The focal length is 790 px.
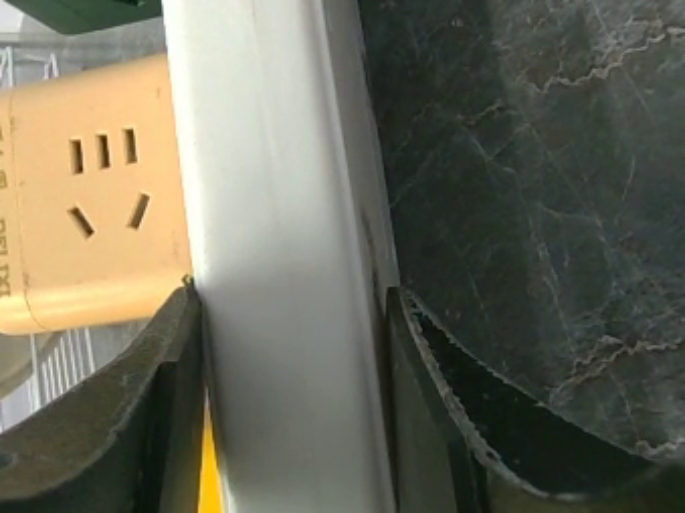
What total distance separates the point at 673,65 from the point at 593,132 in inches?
0.81

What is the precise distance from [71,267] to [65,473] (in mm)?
109

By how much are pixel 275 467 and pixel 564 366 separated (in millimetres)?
63

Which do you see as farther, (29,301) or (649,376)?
(29,301)

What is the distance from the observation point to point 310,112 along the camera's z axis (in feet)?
0.434

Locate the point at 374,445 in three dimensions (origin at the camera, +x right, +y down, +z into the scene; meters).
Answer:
(0.005, 0.030, 0.128)

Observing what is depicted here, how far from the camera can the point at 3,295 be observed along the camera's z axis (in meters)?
0.171

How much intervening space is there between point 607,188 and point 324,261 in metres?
0.055

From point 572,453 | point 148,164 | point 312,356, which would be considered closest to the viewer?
point 572,453

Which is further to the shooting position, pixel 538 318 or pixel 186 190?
pixel 538 318

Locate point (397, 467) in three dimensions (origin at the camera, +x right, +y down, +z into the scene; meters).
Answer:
(0.009, 0.033, 0.129)

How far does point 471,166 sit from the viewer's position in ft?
0.584

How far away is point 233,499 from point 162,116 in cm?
8.0

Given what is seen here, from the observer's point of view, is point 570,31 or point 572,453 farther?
point 570,31

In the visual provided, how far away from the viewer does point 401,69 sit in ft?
0.649

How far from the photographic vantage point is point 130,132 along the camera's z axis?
0.551 feet

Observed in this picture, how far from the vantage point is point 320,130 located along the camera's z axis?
0.132m

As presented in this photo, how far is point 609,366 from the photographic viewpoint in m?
0.150

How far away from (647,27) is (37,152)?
12.6cm

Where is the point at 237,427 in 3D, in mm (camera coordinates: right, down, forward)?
(-17, 28, 132)

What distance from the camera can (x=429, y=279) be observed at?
0.197m

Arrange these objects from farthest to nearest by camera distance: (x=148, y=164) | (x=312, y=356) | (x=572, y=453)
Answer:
1. (x=148, y=164)
2. (x=312, y=356)
3. (x=572, y=453)

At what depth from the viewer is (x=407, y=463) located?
11.8 cm
